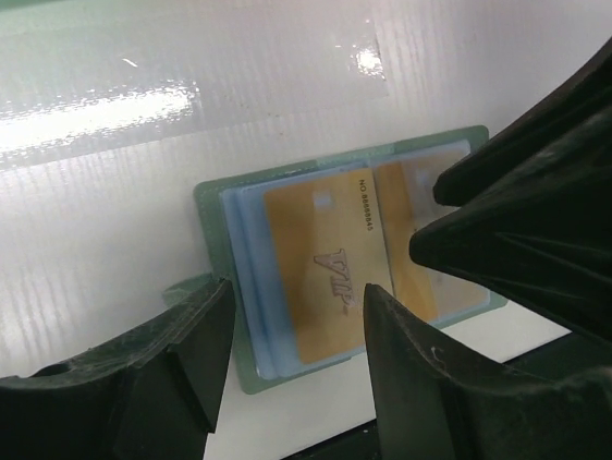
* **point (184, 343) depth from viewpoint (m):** 0.093
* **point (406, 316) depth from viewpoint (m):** 0.106
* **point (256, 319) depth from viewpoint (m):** 0.203
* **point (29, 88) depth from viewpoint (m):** 0.164
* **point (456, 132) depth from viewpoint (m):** 0.226
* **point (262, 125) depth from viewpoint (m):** 0.195
